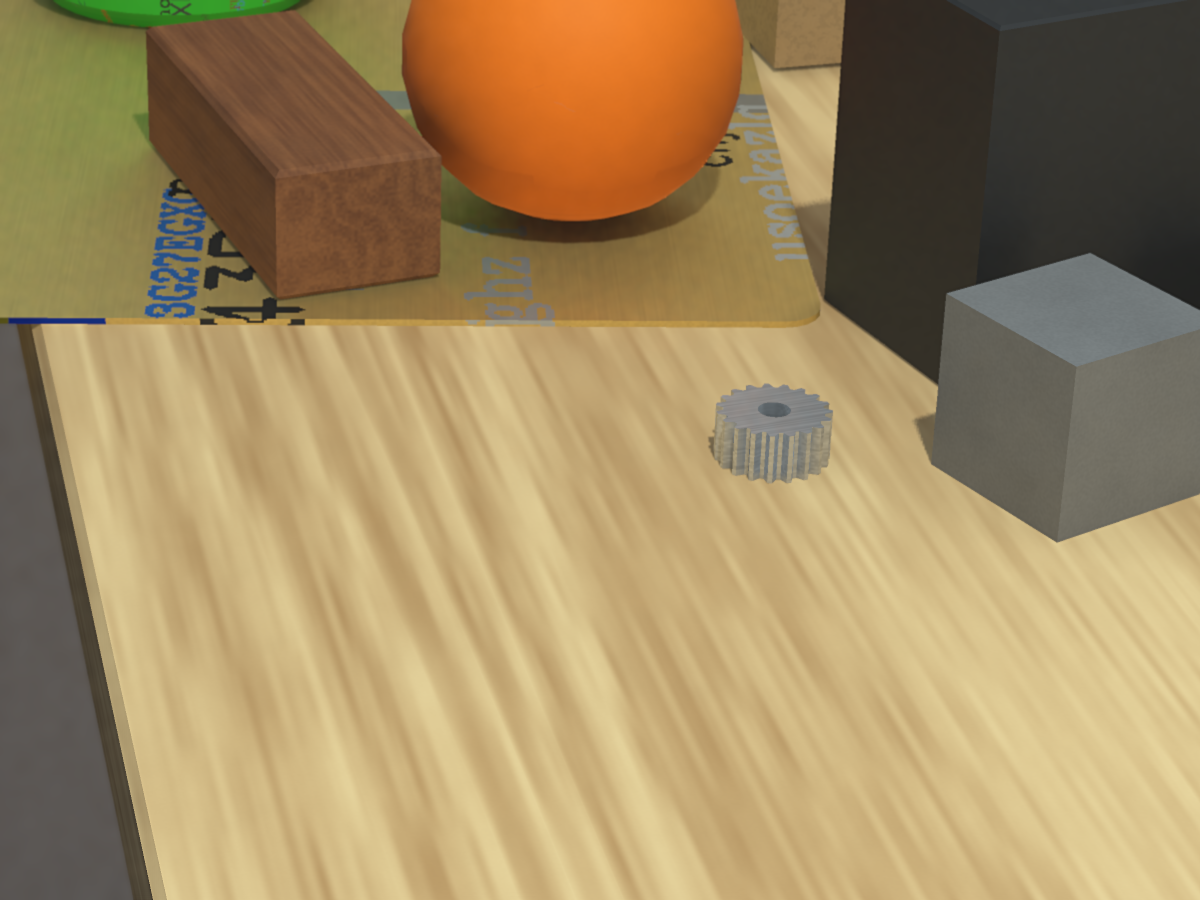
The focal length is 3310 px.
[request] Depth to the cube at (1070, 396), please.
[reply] 65.2 centimeters
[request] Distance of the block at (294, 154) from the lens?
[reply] 74.6 centimeters
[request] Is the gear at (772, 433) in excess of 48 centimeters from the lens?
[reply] Yes
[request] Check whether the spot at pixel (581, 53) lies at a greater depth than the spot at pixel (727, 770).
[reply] Yes
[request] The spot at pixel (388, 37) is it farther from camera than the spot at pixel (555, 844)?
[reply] Yes
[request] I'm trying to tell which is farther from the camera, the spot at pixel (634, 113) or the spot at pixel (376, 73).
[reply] The spot at pixel (376, 73)
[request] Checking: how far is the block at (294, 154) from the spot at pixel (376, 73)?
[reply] 13.8 centimeters
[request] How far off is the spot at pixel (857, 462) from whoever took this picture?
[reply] 69.5 centimeters
